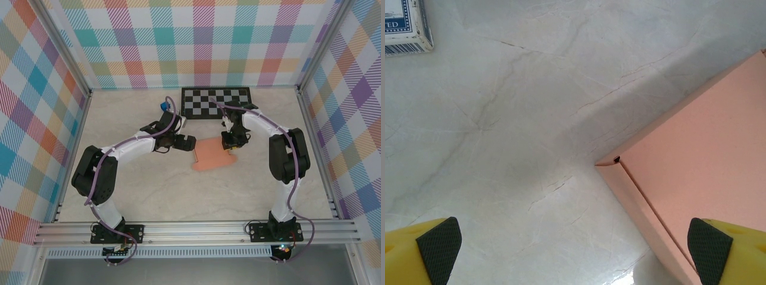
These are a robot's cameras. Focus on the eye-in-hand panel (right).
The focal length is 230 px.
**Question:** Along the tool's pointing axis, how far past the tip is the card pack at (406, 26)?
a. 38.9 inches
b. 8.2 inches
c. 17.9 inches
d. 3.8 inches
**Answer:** d.

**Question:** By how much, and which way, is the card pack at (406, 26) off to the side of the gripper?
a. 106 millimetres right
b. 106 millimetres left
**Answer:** b.

